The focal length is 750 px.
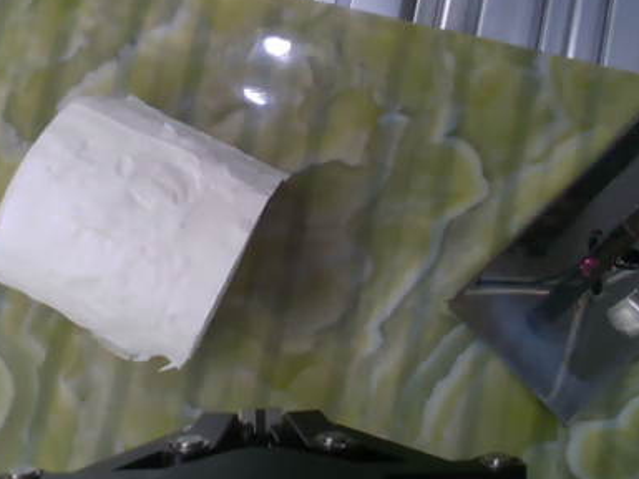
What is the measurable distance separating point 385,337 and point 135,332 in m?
0.154

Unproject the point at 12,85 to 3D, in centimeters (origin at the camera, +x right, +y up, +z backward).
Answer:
(-18.1, 9.1, -43.2)

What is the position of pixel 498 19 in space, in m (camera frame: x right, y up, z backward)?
(0.110, 0.136, -0.468)

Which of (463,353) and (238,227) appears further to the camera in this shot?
(463,353)

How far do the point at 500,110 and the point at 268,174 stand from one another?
0.528 ft

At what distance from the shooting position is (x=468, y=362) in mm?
444

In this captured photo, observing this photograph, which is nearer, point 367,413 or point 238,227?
point 238,227

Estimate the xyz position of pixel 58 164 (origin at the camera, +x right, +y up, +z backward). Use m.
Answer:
(-0.119, 0.034, -0.335)

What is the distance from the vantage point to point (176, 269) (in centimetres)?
33.5

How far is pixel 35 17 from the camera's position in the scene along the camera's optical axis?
0.437 m

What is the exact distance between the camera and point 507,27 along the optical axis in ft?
1.535

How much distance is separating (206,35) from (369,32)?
0.099 meters

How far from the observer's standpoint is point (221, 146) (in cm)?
40.8

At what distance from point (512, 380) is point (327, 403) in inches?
4.25

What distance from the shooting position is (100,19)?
1.445 feet

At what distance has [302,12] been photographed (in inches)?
17.86

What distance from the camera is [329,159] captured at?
1.466 feet

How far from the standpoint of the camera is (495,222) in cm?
45.3

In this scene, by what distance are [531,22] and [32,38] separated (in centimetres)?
30.4

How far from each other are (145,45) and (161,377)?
0.196 metres
